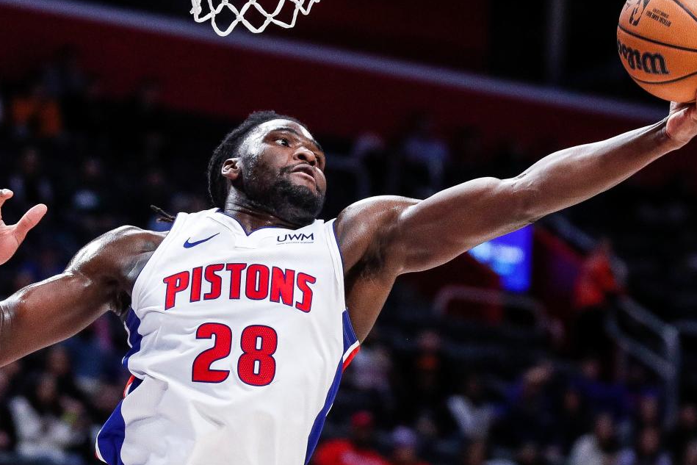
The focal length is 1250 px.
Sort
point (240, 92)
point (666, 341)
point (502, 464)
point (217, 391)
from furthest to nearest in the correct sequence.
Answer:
point (240, 92) → point (666, 341) → point (502, 464) → point (217, 391)

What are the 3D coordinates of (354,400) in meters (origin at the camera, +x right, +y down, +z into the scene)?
(0.05, 1.50, 11.19)

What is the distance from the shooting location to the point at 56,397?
29.7ft

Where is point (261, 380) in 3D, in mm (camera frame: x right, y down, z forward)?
(-257, 440, 3707)

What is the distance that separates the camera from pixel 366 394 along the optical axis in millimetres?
11273

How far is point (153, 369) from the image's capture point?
381 centimetres

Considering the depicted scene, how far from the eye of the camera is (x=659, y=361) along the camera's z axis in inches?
561

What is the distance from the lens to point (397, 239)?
4.11m

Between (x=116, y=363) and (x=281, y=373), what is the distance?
6583mm

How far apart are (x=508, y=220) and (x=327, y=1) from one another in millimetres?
13788

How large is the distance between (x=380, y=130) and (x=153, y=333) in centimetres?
1406

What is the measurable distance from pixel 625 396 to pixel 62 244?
616 cm

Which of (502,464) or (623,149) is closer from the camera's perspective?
(623,149)

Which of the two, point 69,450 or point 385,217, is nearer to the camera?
point 385,217

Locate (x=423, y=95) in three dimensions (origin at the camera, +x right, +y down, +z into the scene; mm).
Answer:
(1080, -1969, 17941)

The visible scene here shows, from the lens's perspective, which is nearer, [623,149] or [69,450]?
[623,149]

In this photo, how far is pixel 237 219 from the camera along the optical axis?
4.27m

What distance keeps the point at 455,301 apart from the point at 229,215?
11821 mm

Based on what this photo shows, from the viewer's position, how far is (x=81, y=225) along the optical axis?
37.9ft

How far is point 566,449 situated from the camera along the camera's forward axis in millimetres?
11820

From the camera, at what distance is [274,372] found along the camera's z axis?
3734 mm

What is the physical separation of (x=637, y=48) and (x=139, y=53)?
12.7 metres

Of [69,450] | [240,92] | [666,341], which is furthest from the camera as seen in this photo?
[240,92]
